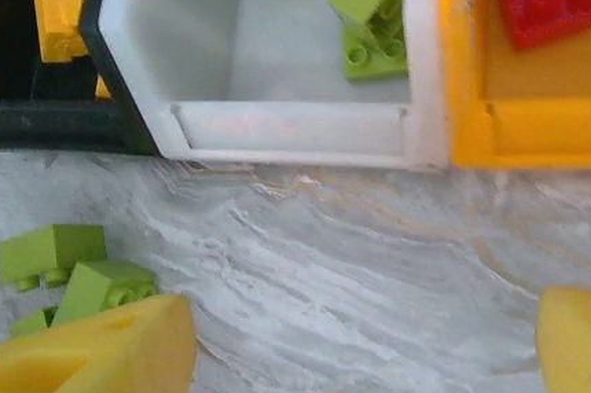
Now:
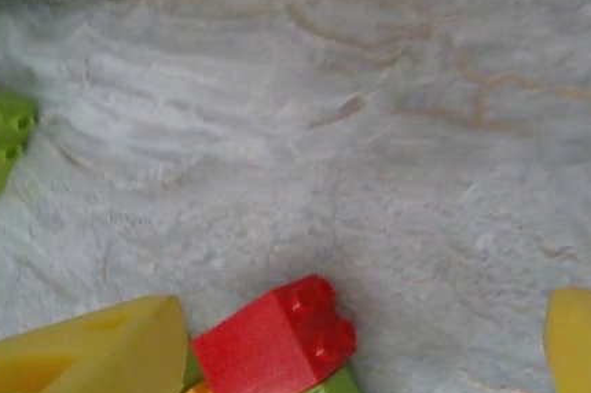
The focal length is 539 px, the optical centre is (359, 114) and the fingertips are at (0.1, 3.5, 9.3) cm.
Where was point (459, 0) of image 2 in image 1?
out of view
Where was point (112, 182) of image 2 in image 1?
[249, 381]
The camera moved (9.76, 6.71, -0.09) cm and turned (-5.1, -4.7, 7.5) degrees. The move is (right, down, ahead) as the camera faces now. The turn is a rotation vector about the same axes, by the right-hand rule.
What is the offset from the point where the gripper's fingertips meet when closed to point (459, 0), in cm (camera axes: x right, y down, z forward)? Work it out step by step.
In image 1: out of view, so can't triangulate
Estimated depth ≈ 19.1 cm
Right of the camera = (x − centre x) × depth ÷ focal length = (459 − 359) × 19.1 ÷ 539 = 3.5 cm
Down from the camera = (y − centre y) × depth ÷ focal length = (0 − 114) × 19.1 ÷ 539 = -4.0 cm
Offset = (right, down, depth) − fingertips = (3.5, -4.0, 19.1) − (0.1, 3.5, 9.3) = (3.4, -7.5, 9.8) cm
Would closing now pinch that exact spot? no
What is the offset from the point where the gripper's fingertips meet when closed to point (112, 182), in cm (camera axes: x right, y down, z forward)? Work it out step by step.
In image 1: (249, 381)
Lens distortion: small
Without the rotation = (249, 381) rotated by (5.1, 4.7, -7.5) degrees = (328, 330)
Shift in x = 328 − 112 = 216 px
Pixels from centre = 328 − 359 = -31 px
Depth = (focal length × move right − pixels from centre × move ahead) ÷ shift = (539 × 9.76 − (-31) × (-0.09)) ÷ 216 = (5260.64 − 2.79) ÷ 216 = 5257.85 ÷ 216 = 24.3 cm
Right of the camera = (x − centre x) × depth ÷ focal length = (112 − 359) × 24.3 ÷ 539 = -11.1 cm
Down from the camera = (y − centre y) × depth ÷ focal length = (182 − 114) × 24.3 ÷ 539 = 3.1 cm
Offset = (right, down, depth) − fingertips = (-11.1, 3.1, 24.3) − (0.1, 3.5, 9.3) = (-11.2, -0.4, 15.0) cm
Would closing now pinch that exact spot? no
